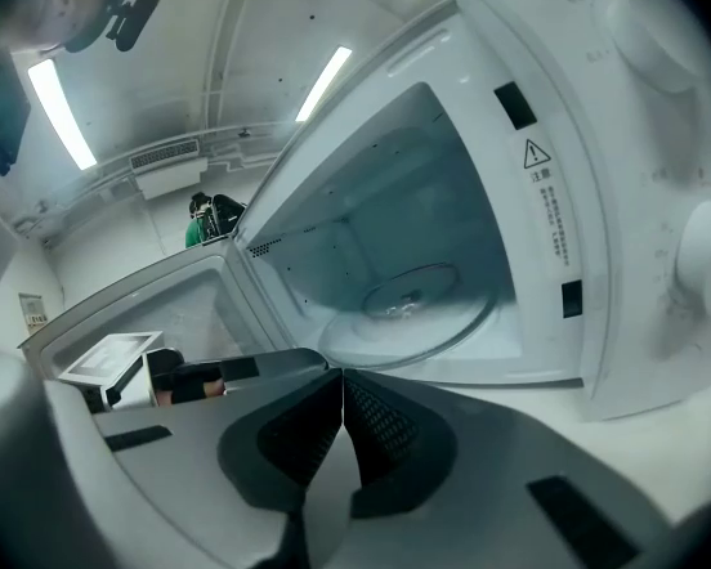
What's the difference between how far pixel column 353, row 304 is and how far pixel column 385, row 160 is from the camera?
approx. 0.129 m
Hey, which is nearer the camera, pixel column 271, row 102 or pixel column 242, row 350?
pixel column 242, row 350
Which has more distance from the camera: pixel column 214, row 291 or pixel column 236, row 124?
pixel column 236, row 124
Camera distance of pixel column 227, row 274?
approx. 0.234 m
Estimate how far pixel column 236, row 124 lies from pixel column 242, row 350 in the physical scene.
approx. 3.505 m
